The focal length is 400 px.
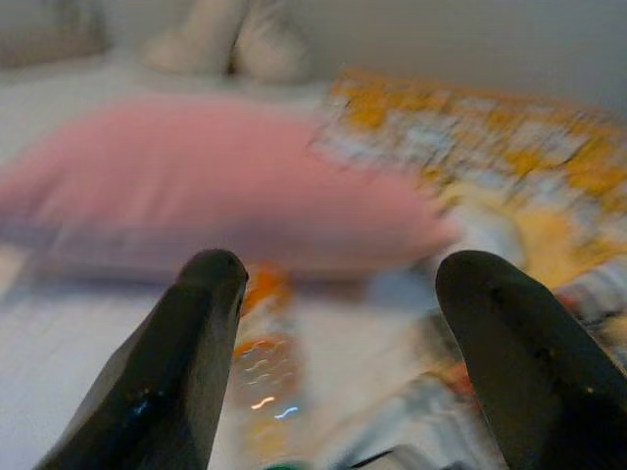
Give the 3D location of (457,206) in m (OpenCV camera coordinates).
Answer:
(0.170, -0.031, 0.469)

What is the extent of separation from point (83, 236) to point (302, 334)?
0.608ft

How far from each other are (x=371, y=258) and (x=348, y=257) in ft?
0.06

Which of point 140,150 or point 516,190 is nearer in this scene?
point 140,150

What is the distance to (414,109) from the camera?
1.02 m

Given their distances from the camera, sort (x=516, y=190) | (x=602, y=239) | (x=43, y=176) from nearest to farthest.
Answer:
(x=43, y=176)
(x=602, y=239)
(x=516, y=190)

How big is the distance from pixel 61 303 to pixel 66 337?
4.2cm

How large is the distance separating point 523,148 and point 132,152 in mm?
798

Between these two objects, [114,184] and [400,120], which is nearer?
[114,184]

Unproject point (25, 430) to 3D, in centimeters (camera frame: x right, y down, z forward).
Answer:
(-17.6, 12.2, 24.9)

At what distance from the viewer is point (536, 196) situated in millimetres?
630

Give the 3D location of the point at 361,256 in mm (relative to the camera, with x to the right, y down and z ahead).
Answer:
(41, 19, 326)

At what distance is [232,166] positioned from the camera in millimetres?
325

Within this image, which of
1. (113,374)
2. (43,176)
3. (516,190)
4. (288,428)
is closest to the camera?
(113,374)

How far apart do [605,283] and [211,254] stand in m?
0.38

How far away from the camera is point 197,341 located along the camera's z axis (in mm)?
65

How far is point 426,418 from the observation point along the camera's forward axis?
0.26m

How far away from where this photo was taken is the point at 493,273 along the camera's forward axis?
0.09 meters

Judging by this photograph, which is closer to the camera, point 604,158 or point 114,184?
point 114,184

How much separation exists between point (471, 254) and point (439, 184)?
0.57 metres

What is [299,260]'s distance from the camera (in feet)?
1.08

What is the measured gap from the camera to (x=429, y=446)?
239 millimetres

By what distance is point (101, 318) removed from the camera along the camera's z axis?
32.5 centimetres
